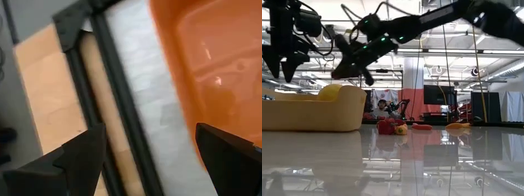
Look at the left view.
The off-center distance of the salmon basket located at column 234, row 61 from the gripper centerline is 11.1 centimeters right.
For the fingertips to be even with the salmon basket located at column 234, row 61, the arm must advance 12.7 centimeters.
